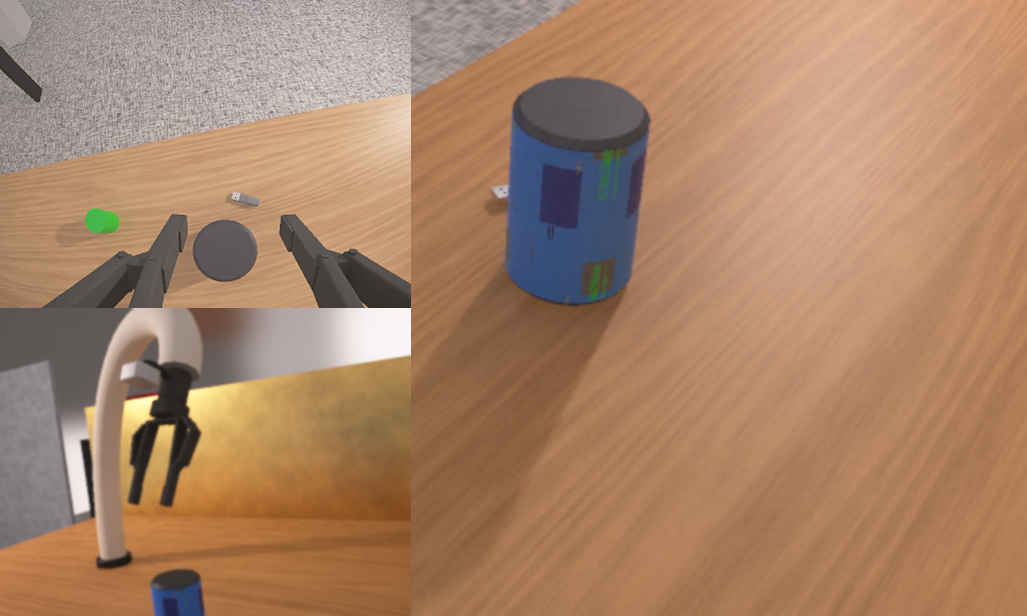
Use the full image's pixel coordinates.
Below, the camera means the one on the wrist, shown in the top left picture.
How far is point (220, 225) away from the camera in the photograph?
0.27 meters

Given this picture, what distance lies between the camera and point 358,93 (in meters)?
1.29

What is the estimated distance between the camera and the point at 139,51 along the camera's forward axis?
1480mm

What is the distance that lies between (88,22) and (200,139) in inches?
74.26

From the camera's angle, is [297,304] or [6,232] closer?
[297,304]

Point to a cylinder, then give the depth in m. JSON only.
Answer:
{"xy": [101, 220], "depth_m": 0.334}

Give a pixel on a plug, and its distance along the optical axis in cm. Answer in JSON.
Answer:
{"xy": [245, 198], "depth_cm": 37.2}

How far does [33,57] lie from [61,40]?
0.970 ft

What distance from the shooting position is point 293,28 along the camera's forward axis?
1.48 meters

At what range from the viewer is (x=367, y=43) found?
4.657ft

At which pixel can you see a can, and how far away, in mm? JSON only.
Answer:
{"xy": [225, 250], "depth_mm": 256}

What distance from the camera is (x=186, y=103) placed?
1329mm

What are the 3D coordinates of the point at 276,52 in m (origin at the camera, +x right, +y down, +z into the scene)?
(0.457, -0.651, 1.411)

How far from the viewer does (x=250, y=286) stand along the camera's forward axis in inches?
13.25

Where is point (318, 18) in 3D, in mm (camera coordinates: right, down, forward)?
(866, -1046, 1512)

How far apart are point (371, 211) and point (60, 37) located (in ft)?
7.42

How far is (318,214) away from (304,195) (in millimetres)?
40

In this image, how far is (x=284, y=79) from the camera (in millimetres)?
1343
